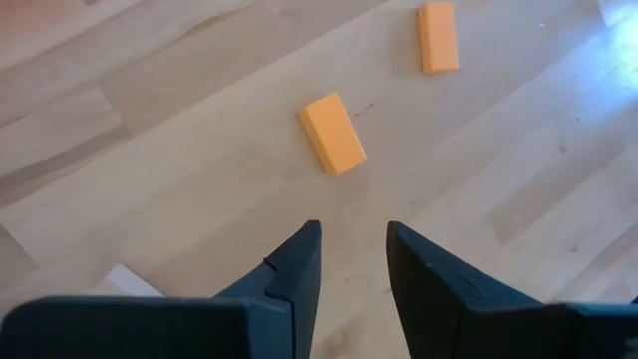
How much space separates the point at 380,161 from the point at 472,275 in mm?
239

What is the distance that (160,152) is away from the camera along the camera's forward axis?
24.6 cm

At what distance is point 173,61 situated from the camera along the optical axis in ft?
0.802

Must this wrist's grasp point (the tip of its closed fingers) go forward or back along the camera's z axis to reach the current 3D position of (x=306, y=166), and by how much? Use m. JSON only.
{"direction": "forward", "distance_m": 0.173}

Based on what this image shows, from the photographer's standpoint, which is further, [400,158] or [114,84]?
[400,158]

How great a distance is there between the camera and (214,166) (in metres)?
0.258

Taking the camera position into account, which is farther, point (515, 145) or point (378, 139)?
point (515, 145)

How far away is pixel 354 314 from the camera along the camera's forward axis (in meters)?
0.305

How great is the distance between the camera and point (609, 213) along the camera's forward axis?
0.406m

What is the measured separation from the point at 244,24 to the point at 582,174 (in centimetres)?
41.8

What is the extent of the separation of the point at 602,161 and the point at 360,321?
0.363m

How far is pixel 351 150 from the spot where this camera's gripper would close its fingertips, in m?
0.162

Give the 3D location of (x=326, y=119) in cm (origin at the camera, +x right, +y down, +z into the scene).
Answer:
(0.4, -5.0, 25.6)

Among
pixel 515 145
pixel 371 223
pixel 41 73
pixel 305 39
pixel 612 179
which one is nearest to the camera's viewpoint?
pixel 41 73

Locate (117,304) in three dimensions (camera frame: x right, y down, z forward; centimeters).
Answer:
(-2.3, 1.4, 3.6)

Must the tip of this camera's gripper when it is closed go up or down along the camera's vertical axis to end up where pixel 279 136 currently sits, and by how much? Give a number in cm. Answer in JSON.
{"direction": "up", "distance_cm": 5.9}

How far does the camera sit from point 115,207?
238 millimetres

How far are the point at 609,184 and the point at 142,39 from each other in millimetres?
536

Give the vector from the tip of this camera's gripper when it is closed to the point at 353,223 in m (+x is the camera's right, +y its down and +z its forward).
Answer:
(0.019, 0.019, 0.190)

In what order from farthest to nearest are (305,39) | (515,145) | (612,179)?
(612,179) > (515,145) > (305,39)

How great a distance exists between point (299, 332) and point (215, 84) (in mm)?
226

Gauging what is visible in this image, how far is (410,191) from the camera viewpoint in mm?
316

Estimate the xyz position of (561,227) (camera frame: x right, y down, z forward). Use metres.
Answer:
(0.288, 0.054, 0.383)

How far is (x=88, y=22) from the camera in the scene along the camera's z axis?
22.6 centimetres

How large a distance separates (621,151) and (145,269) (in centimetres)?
55.3

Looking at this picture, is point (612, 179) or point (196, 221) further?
point (612, 179)

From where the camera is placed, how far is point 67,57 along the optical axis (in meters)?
0.223
